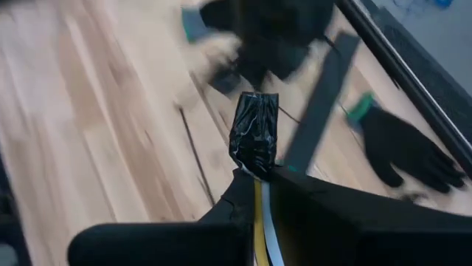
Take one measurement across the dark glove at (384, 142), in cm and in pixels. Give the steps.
Actual span ≈ 20.4 cm
Opposite edges: (349, 113), (445, 192)
Span in pixels = √((445 - 349)² + (192 - 113)²) = 124 px
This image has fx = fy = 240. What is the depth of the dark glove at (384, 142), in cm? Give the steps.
Depth = focal length × actual span / span in pixels = 240 × 20.4 / 124 = 39.5 cm
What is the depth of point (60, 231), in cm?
39.0
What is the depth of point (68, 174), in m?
0.415
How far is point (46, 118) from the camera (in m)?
0.441
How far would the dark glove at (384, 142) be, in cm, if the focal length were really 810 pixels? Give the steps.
Depth = focal length × actual span / span in pixels = 810 × 20.4 / 124 = 133.3 cm
